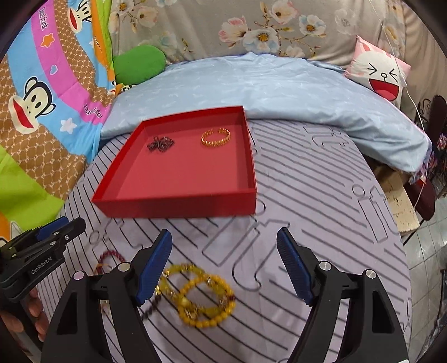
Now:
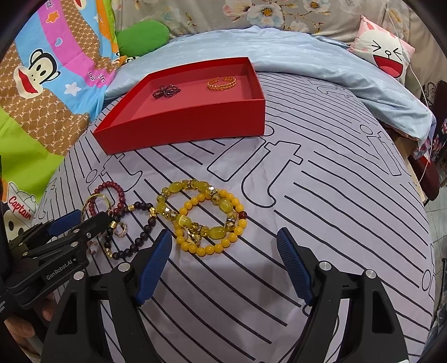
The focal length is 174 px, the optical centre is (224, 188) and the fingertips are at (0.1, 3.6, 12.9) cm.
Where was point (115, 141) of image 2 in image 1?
[114, 210]
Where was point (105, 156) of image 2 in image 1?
[105, 218]
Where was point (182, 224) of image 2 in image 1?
[183, 303]
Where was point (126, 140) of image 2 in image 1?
[124, 208]
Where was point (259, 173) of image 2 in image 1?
[248, 258]
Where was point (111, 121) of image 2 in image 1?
[108, 184]
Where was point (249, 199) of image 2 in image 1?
[238, 284]
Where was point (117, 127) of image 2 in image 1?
[116, 201]
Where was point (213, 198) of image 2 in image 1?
[208, 282]
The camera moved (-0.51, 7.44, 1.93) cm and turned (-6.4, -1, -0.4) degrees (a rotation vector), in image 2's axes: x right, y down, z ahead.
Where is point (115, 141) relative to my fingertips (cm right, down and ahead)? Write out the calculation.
Same point in image 1: (114, 210)
Lens distortion: too large to triangulate
Depth ~ 20.6 cm
Right of the camera ~ -15.6 cm
Down from the camera ~ -6.7 cm
Offset = (right, down, depth) - fingertips = (-15.6, -6.7, 20.6) - (0.1, 3.6, 12.9) = (-15.7, -10.3, 7.7) cm
Would the fingertips close on that exact spot? no
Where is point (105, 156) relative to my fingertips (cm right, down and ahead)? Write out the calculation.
Same point in image 1: (105, 218)
Lens distortion: too large to triangulate
Depth ~ 23.3 cm
Right of the camera ~ -19.6 cm
Down from the camera ~ -5.1 cm
Offset = (right, down, depth) - fingertips = (-19.6, -5.1, 23.3) - (0.1, 3.6, 12.9) = (-19.7, -8.7, 10.4) cm
Would the fingertips close on that exact spot? no
